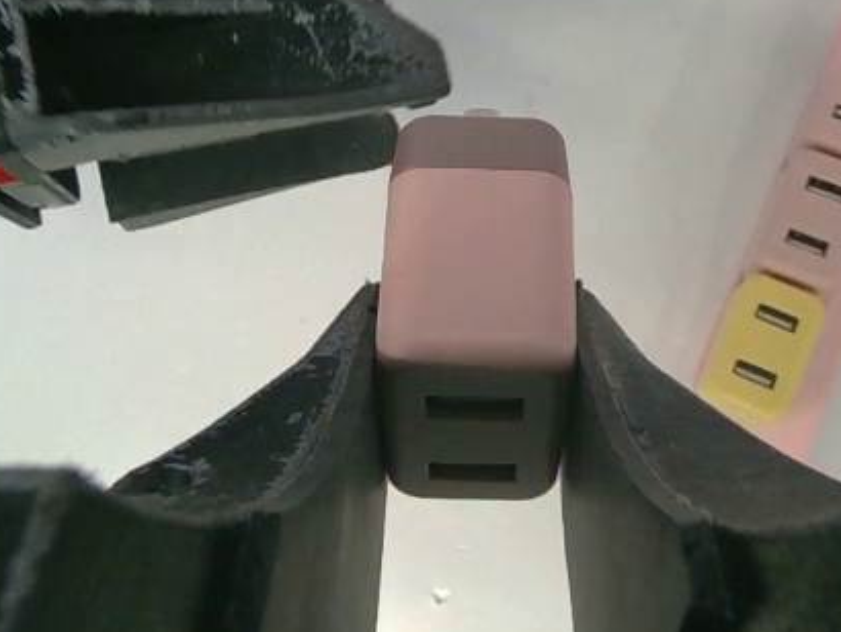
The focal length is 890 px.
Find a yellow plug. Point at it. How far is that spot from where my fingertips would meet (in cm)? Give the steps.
Where the fingertips would meet: at (478, 302), depth ≈ 14.9 cm
Yellow plug: at (772, 323), depth ≈ 26.2 cm
Ahead = object depth - fingertip depth = 26.2 - 14.9 = 11.3 cm
Right of the fingertips ≈ 8.6 cm
Down from the fingertips ≈ 1.9 cm
Straight-line distance = √(ahead² + right² + down²) = √(11.3² + 8.6² + 1.9²) = 14.3 cm
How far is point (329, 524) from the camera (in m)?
0.072
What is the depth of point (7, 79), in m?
0.144
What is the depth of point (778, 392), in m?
0.256
